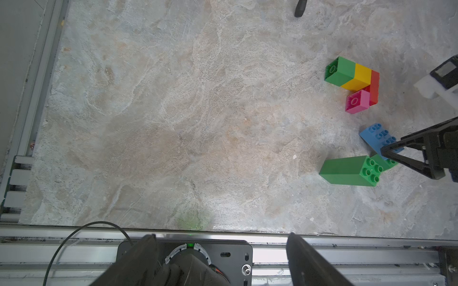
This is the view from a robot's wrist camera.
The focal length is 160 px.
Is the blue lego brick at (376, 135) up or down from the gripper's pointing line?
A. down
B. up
A. down
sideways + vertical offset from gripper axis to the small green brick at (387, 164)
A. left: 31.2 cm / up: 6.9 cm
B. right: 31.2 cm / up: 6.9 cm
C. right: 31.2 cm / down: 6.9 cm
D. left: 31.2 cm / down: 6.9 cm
C. right: 31.2 cm / down: 6.9 cm
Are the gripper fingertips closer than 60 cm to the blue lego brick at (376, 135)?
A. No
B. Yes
B. Yes
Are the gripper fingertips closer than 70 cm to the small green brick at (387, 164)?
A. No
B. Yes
B. Yes
